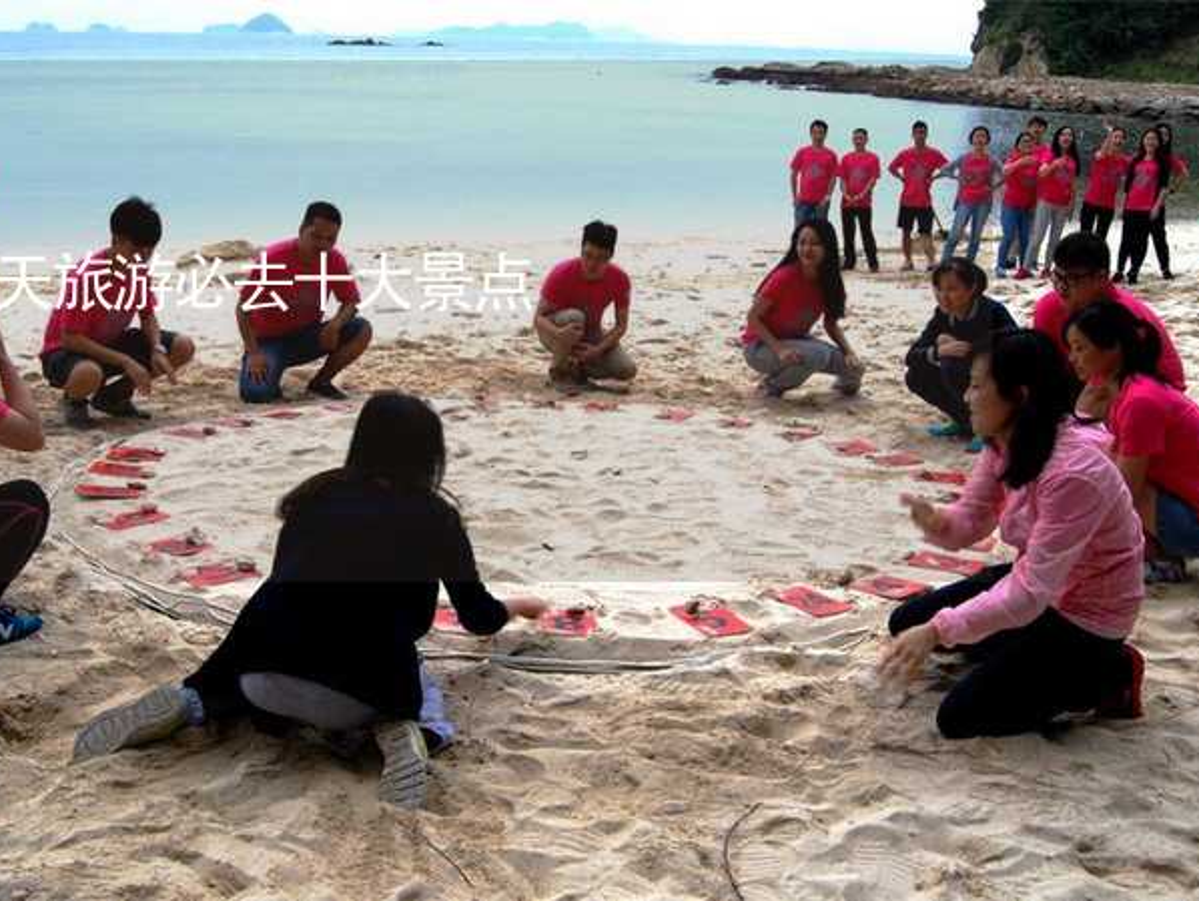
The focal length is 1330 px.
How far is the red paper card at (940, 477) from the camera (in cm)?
571.1
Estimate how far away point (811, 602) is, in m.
4.34
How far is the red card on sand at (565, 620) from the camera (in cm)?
409.8
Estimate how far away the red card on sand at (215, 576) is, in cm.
447.7
